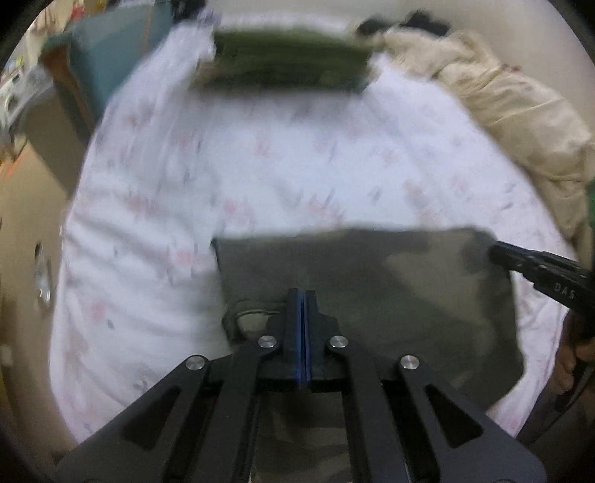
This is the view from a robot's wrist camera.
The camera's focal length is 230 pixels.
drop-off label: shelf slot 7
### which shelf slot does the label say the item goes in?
It goes in shelf slot 7.

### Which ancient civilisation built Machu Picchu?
The Inca

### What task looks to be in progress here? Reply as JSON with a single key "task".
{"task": "folding fabric on a bed"}

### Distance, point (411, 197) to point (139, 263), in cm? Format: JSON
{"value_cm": 32}

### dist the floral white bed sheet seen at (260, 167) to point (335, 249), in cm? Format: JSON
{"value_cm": 14}

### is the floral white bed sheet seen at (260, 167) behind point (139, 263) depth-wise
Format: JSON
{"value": true}

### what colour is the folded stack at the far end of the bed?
The folded stack is green.

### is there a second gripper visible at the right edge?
Yes, there is.

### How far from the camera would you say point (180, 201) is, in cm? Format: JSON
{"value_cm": 21}

